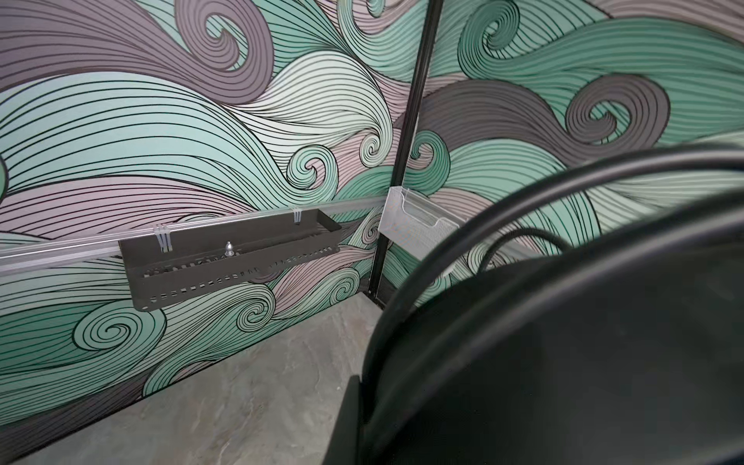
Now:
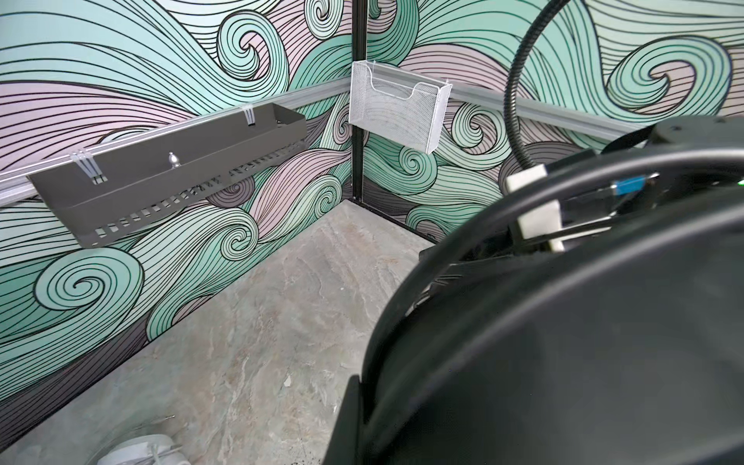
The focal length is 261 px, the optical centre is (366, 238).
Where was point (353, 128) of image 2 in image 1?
[381, 234]
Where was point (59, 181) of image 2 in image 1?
[138, 248]
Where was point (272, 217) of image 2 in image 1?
[291, 297]
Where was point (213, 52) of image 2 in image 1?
[283, 169]
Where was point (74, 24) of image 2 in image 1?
[197, 145]
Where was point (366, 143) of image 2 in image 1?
[389, 247]
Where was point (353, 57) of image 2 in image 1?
[392, 182]
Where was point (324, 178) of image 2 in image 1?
[346, 270]
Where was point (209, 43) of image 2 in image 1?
[283, 163]
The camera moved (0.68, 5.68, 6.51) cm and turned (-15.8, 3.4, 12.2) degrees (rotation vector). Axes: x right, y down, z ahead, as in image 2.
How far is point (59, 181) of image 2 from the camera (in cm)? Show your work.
Same point in image 1: (138, 248)
Lens distortion: small
Corrected for the turn = (138, 248) rotated by (15.8, -3.4, -12.2) degrees = (109, 227)
Shift in x = 109 - 59 = 50 px
Pixels from centre = 109 - 366 = -257 px
Depth = (focal length * move right - pixels from centre * move ahead) / shift = (261 * 0.68 - (-257) * 6.51) / 50 = (177.48 - (-1673.07)) / 50 = 1850.55 / 50 = 37.0 cm
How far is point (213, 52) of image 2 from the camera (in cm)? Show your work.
Same point in image 1: (283, 169)
Lens distortion: small, but non-square pixels can throw off triangulation
Depth by eye ≈ 49.4 cm
